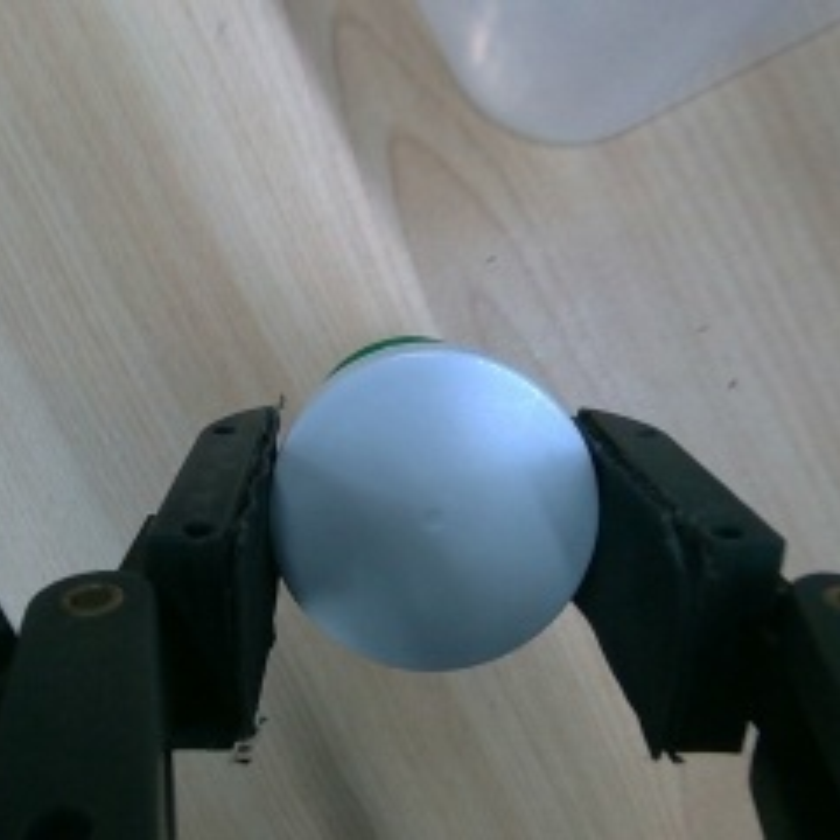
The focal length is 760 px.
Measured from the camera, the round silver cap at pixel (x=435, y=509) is 8.4cm away.
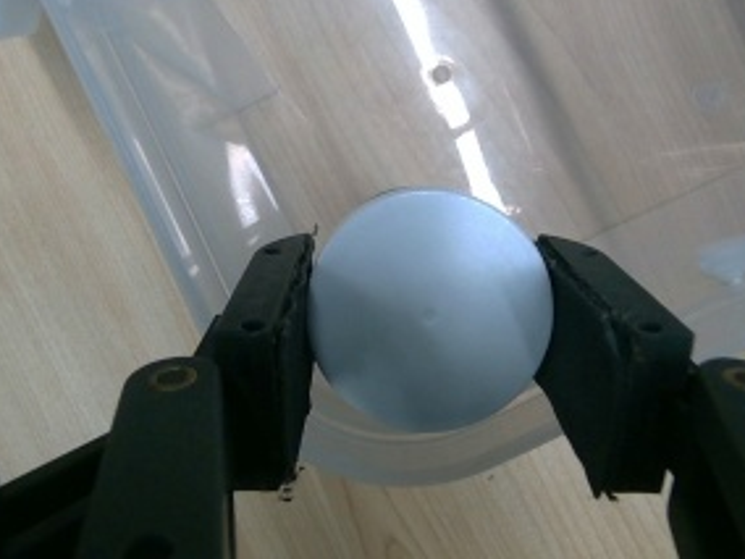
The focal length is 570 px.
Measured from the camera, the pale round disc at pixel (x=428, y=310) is 8.5cm away.
